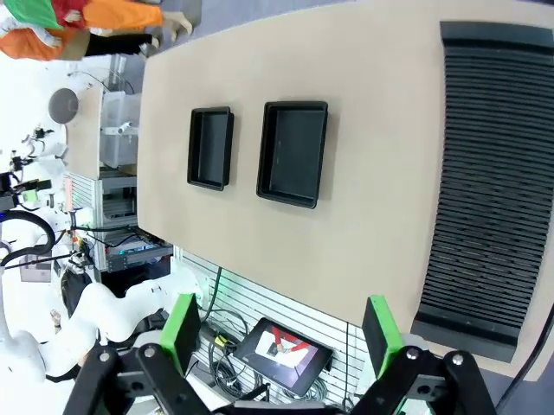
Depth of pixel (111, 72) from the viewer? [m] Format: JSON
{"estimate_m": 2.901}

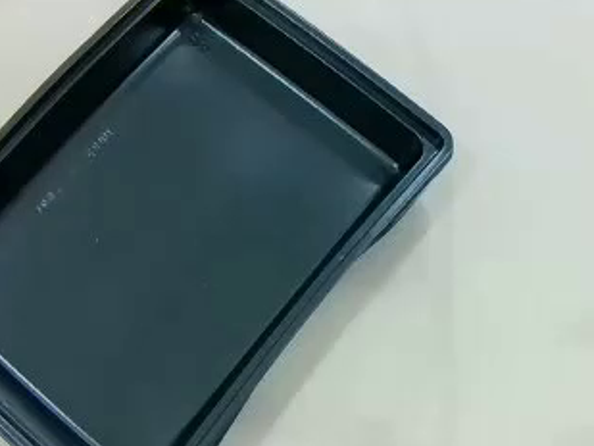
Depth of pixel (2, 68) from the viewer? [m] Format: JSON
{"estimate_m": 0.288}

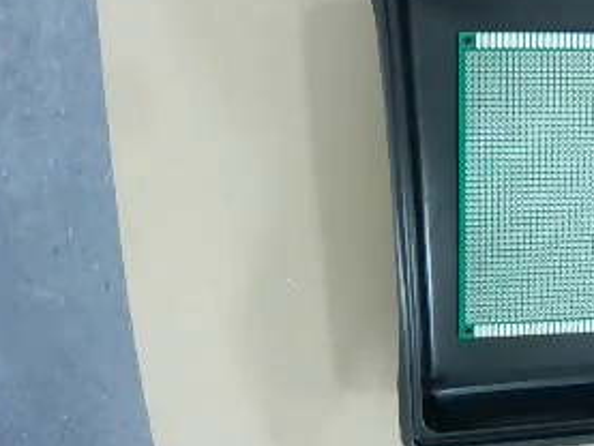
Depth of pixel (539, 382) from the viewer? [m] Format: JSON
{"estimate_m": 0.301}

